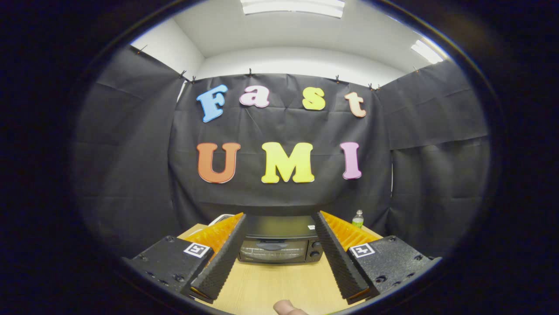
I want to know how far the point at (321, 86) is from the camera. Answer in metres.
1.147 metres

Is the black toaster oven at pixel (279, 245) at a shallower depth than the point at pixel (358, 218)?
yep

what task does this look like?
Unclear, maybe approaching the small oven

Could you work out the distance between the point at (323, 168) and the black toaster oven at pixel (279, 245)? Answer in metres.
0.673 metres

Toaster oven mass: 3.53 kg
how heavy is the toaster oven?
3.53 kg

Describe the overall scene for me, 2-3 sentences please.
A fisheye view looks past two black gripper fingers with orange inner parts and square markers, over a light wood table with a small dark oven on it. Black cloth hangs around the workspace, with colorful letters spelling "Fast UMI" on the back. A fingertip pokes in at the bottom, and ceiling lights show at the top.

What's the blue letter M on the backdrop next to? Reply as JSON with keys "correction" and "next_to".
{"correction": "the M is yellow, not blue", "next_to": ["orange-red U", "purple-pink I"]}

